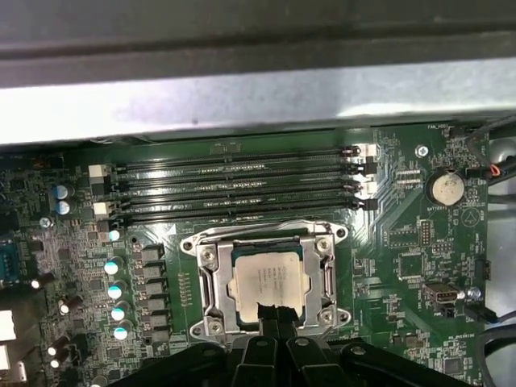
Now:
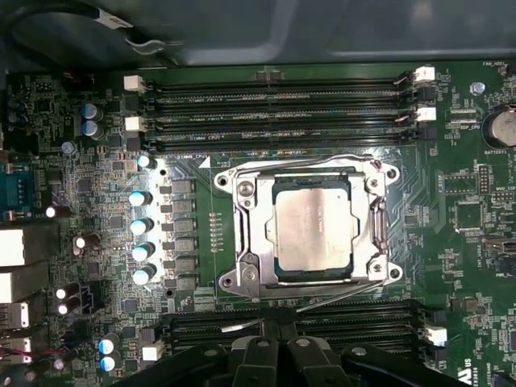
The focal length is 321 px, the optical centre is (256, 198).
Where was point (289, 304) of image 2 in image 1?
hidden
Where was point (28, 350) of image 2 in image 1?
out of view
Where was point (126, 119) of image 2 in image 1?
[94, 204]
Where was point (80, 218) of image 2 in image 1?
[63, 283]
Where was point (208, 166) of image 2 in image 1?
[174, 233]
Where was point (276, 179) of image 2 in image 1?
[235, 244]
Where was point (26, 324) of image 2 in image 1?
[24, 379]
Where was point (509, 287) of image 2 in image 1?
[444, 324]
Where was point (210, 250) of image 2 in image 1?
[181, 304]
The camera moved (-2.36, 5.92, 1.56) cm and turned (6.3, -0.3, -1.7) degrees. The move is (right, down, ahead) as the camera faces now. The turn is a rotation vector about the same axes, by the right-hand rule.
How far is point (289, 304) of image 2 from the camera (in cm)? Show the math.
In image 1: hidden, so can't triangulate
Depth by eye ≈ 18.1 cm
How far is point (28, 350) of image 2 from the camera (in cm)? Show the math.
In image 1: out of view, so can't triangulate
Depth by eye ≈ 16.1 cm
